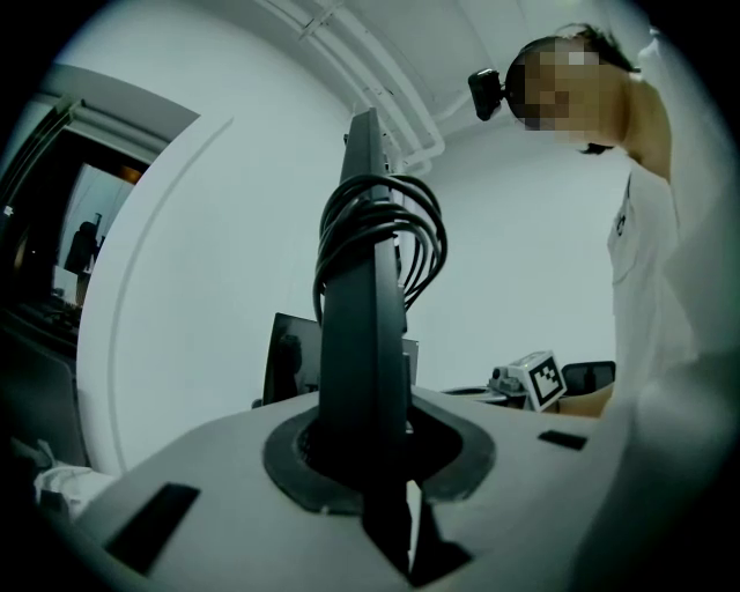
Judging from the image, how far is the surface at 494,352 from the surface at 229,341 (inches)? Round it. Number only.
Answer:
47
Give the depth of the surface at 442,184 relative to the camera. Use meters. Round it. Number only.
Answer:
1.37
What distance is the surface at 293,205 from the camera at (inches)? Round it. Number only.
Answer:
24
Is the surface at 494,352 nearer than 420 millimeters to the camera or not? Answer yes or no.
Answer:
No.
